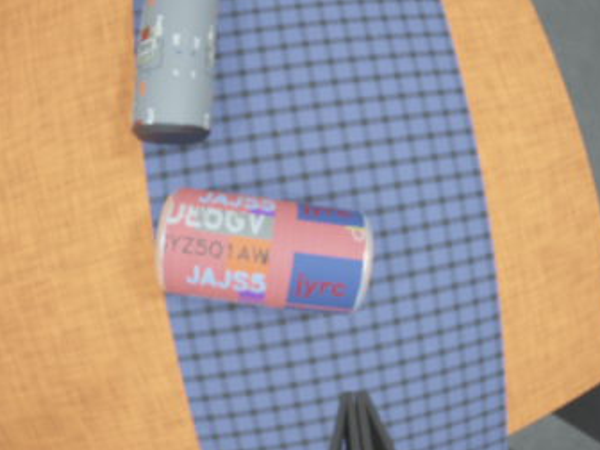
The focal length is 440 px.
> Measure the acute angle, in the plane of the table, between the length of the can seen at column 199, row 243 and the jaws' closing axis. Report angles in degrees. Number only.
7
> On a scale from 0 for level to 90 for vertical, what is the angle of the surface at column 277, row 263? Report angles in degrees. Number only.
6
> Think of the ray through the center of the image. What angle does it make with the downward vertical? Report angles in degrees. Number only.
5
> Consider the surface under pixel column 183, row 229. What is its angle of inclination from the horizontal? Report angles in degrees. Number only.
14
